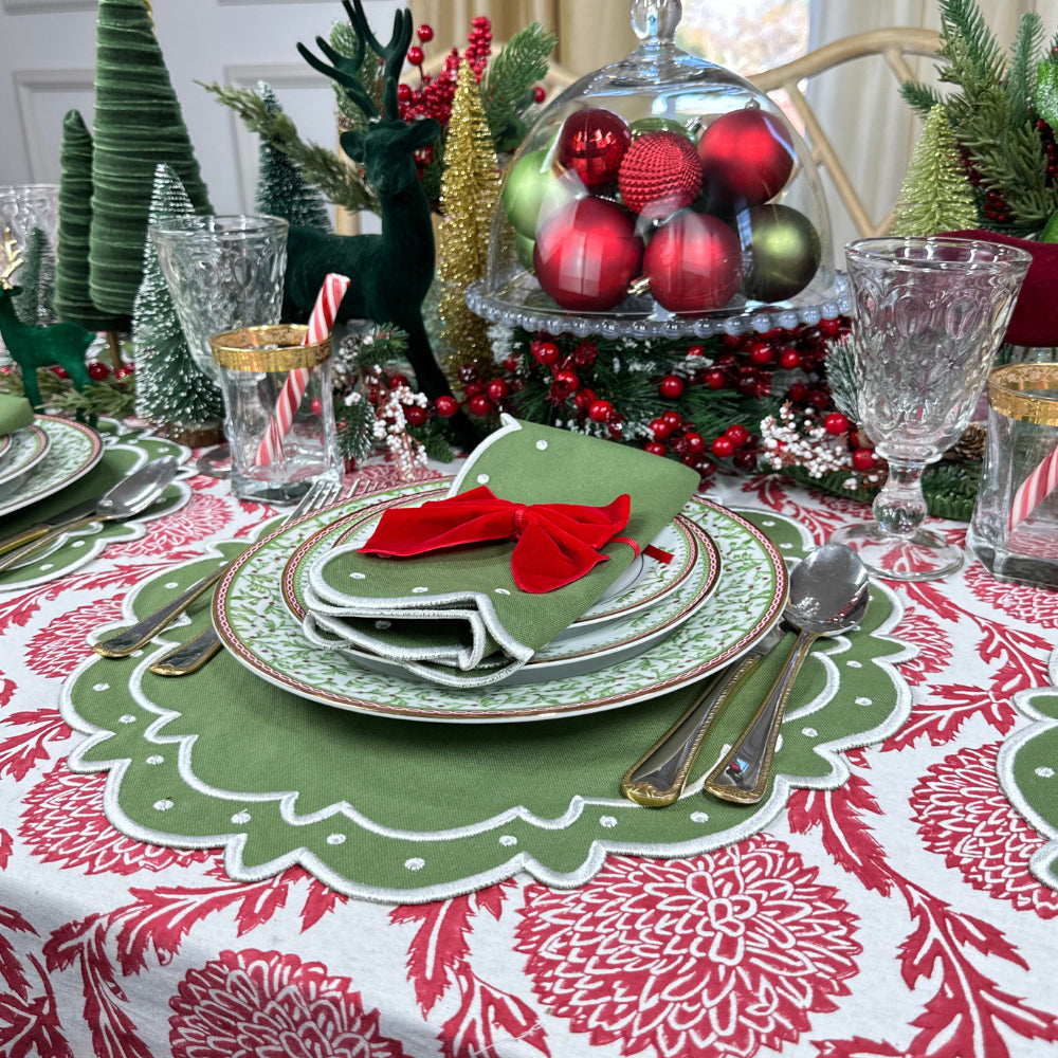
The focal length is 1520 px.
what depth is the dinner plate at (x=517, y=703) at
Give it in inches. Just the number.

25.4

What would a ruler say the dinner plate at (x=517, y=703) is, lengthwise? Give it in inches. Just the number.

9.8

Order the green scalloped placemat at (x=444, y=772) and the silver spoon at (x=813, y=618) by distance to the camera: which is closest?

green scalloped placemat

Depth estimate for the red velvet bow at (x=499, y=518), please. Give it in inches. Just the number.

28.2

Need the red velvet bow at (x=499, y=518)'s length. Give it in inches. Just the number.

4.8

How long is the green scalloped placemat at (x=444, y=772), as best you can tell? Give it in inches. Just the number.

13.6

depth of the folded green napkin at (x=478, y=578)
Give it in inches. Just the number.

26.5

